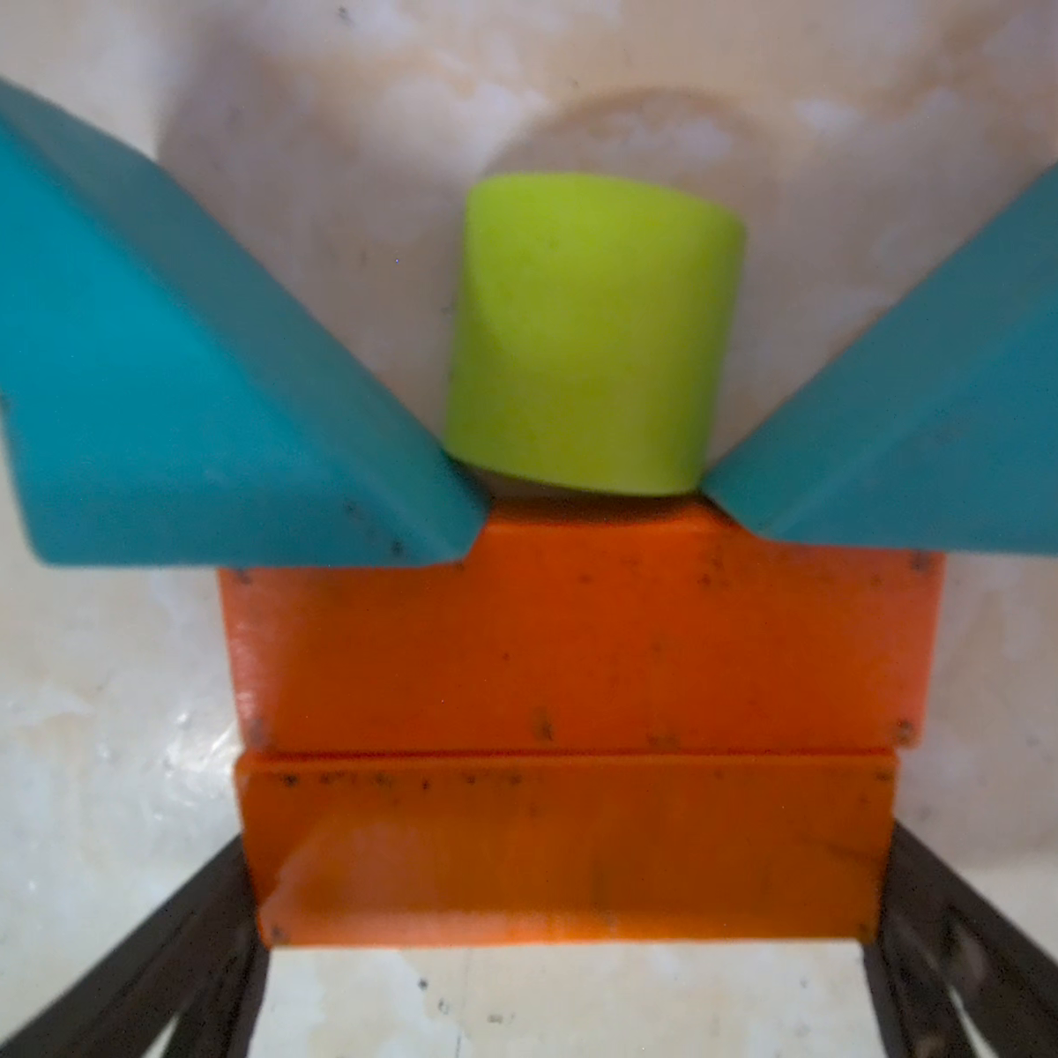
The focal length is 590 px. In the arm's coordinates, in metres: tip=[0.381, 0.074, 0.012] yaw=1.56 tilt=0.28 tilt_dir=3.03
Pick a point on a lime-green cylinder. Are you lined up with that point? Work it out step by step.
Lime-green cylinder: pixel (592, 337)
Spot straight below the gripper: (549, 863)
Offset right in the picture ~ 0.003 m
Offset up in the picture ~ 0.074 m
Picture right, in the arm's axes = (cos(yaw), sin(yaw)) = (cos(1.56), sin(1.56)) = (0.011, 1.000)
Picture up, in the arm's axes = (-sin(yaw), cos(yaw)) = (-1.000, 0.011)
Move = offset right * picture right + offset up * picture up = 0.003 * (0.011, 1.000) + 0.074 * (-1.000, 0.011) = (-0.074, 0.004) m
Target = tip + move = (0.381, 0.074) + (-0.074, 0.004) = (0.307, 0.078) m
Length of the move = sqrt((-0.074)**2 + 0.004**2) = 0.074 m
Lined up (within 0.02 m)? 0.074 >= 0.02, so no
